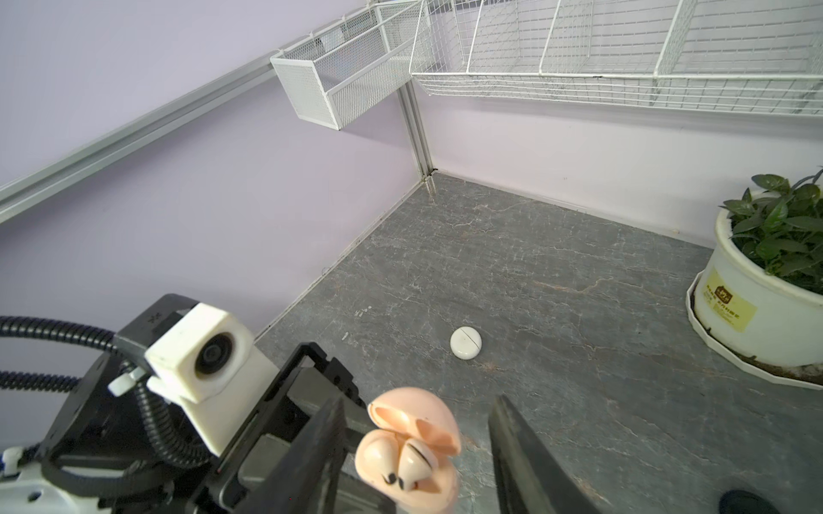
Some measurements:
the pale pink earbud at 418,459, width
1.6 centimeters
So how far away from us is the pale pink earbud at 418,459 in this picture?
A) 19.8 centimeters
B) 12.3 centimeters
B
